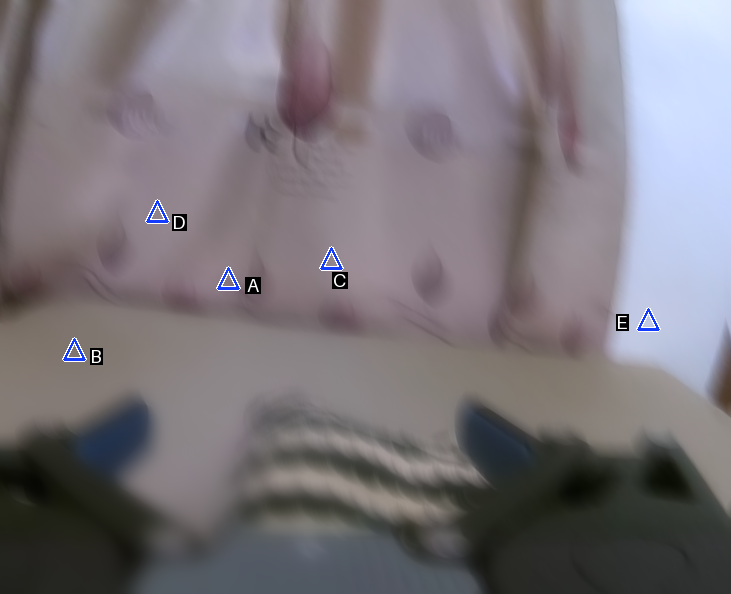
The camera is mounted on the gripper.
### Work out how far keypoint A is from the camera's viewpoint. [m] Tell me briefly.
0.704 meters.

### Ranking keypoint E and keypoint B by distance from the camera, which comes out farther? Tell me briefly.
Keypoint E, I'd say.

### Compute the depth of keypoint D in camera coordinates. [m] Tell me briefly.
Roughly 0.665 meters.

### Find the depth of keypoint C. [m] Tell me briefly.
Estimated at 0.698 meters.

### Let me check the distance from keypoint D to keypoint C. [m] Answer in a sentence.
That's roughly 0.285 meters.

